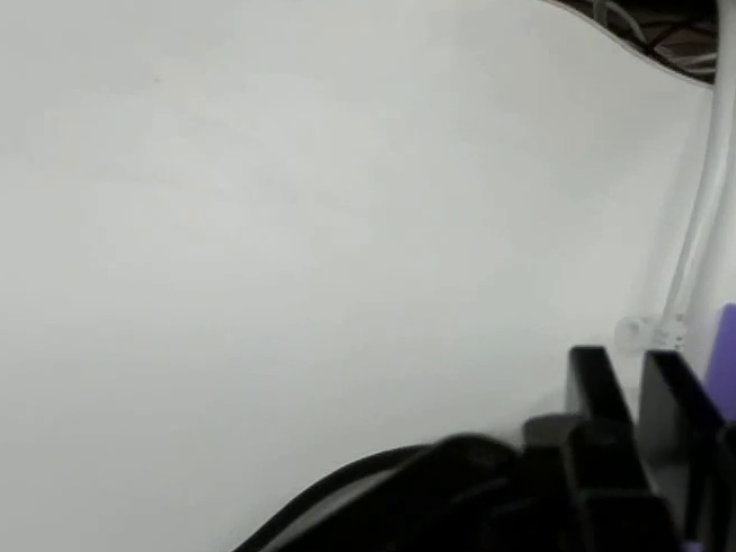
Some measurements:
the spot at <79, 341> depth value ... 13 inches.
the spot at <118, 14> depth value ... 13 inches.
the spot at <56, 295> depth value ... 13 inches.
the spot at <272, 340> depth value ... 13 inches.
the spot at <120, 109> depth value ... 13 inches.
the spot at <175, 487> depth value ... 13 inches.
